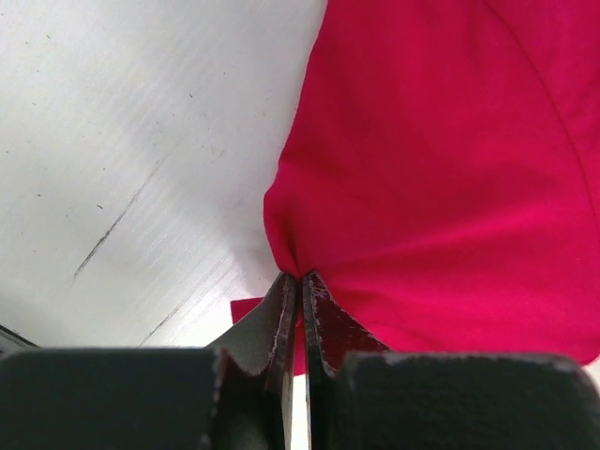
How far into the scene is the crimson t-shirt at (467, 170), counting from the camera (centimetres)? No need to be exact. 15
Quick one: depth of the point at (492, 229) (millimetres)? 159
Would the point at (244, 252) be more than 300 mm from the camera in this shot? No
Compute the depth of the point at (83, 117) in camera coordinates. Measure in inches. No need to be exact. 6
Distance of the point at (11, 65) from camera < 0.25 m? Yes
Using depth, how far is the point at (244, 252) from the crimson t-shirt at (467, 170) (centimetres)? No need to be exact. 9
